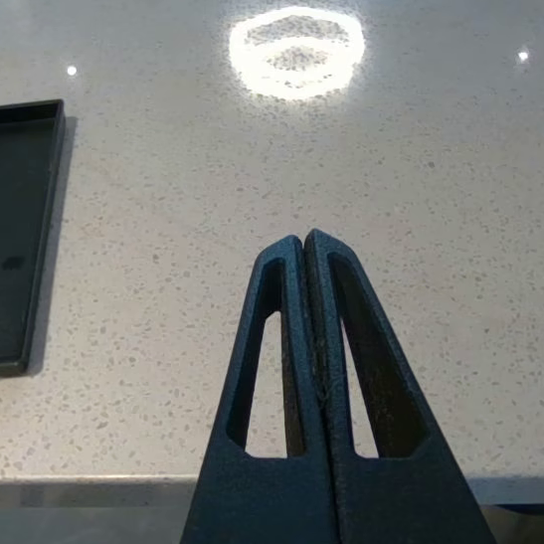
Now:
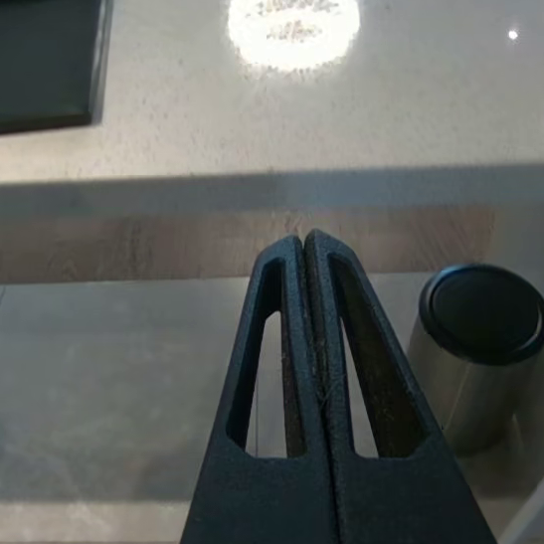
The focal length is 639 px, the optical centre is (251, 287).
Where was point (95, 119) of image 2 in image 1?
[34, 364]
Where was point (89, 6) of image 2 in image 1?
[39, 157]
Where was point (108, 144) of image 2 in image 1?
[49, 412]
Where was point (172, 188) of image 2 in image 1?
[137, 492]
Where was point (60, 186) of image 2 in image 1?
out of view
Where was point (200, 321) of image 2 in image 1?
hidden
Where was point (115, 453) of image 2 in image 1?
out of view
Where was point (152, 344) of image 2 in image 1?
hidden
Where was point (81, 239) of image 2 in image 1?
hidden
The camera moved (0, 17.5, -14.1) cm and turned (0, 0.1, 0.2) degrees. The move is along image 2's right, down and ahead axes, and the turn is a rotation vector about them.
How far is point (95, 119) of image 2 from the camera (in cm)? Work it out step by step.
Same point in image 1: (34, 364)
Lens distortion: small
With the camera's turn undone = (34, 364) rotated by (0, -0.1, -0.2) degrees = (33, 365)
Parallax in y = 365 − 119 = 246 px
Pixels from centre = 365 − 287 = 78 px
Depth = (focal length × move down − pixels from centre × move ahead) / parallax = (639 × 17.5 − 78 × (-14.1)) / 246 = (11182.5 − (-1099.8)) / 246 = 12282.3 / 246 = 49.9 cm
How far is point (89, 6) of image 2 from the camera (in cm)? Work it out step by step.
Same point in image 1: (39, 157)
Lens distortion: small
With the camera's turn undone = (39, 157) rotated by (0, -0.1, -0.2) degrees = (37, 158)
Parallax in y = 158 − 6 = 152 px
Pixels from centre = 158 − 287 = -129 px
Depth = (focal length × move down − pixels from centre × move ahead) / parallax = (639 × 17.5 − (-129) × (-14.1)) / 152 = (11182.5 − 1818.9) / 152 = 9363.6 / 152 = 61.6 cm
